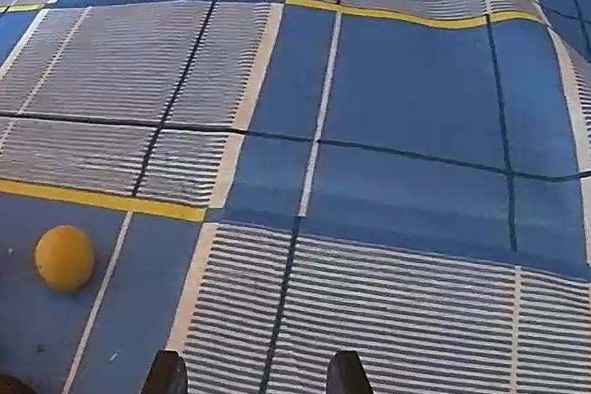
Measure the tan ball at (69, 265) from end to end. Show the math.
True size: about 2.8 cm
Endpoints: (48, 230), (81, 286)
Apparent size = sqrt((81 - 48)^2 + (286 - 230)^2) = 65 px
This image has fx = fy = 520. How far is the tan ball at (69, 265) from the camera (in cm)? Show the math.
Depth = focal length * true size / apparent size = 520 * 2.8 / 65 = 22.4 cm
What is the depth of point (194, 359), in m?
0.194
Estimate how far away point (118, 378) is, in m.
0.193
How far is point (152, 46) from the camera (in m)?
0.294
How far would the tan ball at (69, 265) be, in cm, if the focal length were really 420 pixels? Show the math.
Depth = focal length * true size / apparent size = 420 * 2.8 / 65 = 18.1 cm
